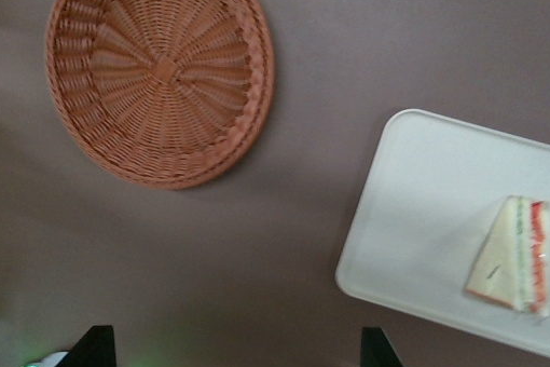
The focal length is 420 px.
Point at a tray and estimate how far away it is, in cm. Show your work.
Location: (443, 175)
Edge pixels: (469, 331), (527, 139)
Apparent size = √((527 - 469)² + (331 - 139)²) = 201 px
Real size ≈ 26.6 cm
Depth = focal length · real size / apparent size = 420 · 26.6 / 201 = 55.6 cm
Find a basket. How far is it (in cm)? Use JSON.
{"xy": [160, 59], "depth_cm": 53.7}
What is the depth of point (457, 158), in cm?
51.7
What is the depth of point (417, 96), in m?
0.506
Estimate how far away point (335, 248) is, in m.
0.576
